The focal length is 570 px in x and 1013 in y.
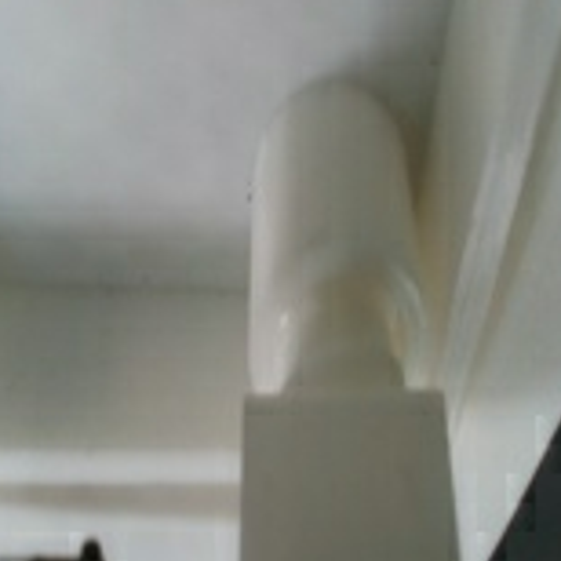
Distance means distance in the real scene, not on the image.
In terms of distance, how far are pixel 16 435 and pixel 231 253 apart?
0.047 m

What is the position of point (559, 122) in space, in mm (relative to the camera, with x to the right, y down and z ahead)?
(41, -13, 83)

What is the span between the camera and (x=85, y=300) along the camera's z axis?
12.9 centimetres

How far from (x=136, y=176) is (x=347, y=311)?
52mm

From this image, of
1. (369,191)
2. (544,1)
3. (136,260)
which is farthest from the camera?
(136,260)

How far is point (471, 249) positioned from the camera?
96 millimetres

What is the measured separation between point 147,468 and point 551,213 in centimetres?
7.9

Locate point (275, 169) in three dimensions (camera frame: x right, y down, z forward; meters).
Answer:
(-0.001, -0.012, 0.108)

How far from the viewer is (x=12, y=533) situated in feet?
0.403

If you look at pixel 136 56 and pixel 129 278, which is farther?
pixel 129 278

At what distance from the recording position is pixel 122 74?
0.111m

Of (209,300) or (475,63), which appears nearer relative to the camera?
(475,63)

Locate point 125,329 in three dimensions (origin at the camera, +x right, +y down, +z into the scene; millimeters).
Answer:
(-33, 6, 126)

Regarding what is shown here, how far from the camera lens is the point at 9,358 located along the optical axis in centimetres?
12.2

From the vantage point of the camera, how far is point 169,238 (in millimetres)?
127

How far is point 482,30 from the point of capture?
0.302 feet

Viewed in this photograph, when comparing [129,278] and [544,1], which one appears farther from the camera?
[129,278]

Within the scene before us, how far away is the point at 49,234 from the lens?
12.6 centimetres

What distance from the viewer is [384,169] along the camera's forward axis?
10.4cm

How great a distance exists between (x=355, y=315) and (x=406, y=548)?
23 millimetres

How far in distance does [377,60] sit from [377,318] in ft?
0.105

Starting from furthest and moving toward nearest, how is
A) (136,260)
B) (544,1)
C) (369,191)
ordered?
(136,260)
(369,191)
(544,1)
